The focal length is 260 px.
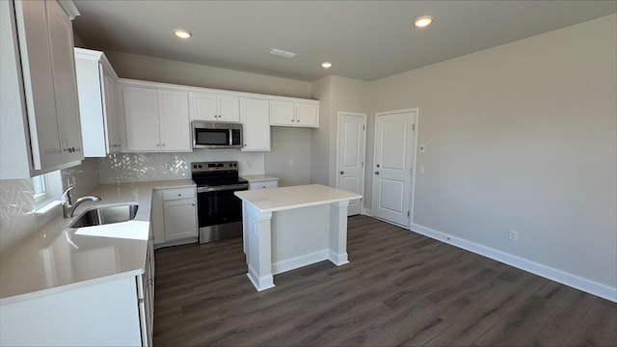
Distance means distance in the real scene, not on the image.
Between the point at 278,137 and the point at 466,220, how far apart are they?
11.0 feet

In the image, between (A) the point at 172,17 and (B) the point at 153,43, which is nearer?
(A) the point at 172,17

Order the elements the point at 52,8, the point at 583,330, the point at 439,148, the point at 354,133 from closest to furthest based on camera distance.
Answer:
the point at 52,8 → the point at 583,330 → the point at 439,148 → the point at 354,133

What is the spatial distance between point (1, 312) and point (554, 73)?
4.60 m

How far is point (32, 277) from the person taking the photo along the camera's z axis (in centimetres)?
120

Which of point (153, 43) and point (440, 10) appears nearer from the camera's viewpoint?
point (440, 10)

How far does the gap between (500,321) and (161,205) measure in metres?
3.91

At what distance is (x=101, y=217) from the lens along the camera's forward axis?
2.44m

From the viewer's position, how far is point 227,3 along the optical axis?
227 cm

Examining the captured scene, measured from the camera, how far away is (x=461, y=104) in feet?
11.8

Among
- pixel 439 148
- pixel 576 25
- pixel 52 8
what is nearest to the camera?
pixel 52 8

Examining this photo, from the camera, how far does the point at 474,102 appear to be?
345cm

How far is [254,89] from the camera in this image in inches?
178

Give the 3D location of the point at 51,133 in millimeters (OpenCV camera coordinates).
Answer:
(-1206, -188, 1199)

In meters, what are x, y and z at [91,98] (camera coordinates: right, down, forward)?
(-2.01, -0.69, 2.36)

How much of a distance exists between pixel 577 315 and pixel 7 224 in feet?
14.1

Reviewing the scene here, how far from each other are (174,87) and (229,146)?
43.0 inches

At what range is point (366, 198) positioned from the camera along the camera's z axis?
17.1 feet

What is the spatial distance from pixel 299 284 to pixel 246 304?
58cm

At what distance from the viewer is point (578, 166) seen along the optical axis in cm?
264

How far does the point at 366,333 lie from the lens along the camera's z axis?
2.03 m

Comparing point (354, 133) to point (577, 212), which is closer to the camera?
point (577, 212)

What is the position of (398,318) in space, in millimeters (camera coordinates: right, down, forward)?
(779, 1254, 2207)
